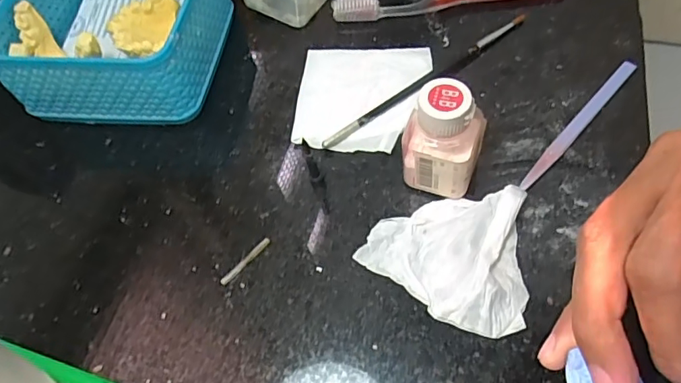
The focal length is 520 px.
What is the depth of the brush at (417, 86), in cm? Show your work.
Edges: (323, 148), (524, 20)
Real span parallel to the image plane ≈ 17.2 cm
Apparent span = √((524 − 323)² + (148 − 20)²) = 238 px
Depth = focal length × real span / apparent span = 520 × 17.2 / 238 = 37.6 cm
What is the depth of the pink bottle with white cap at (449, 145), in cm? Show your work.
Edges: (460, 81), (426, 193)
Real span parallel to the image plane ≈ 6.8 cm
Apparent span = √((460 − 426)² + (193 − 81)²) = 117 px
Depth = focal length × real span / apparent span = 520 × 6.8 / 117 = 30.2 cm
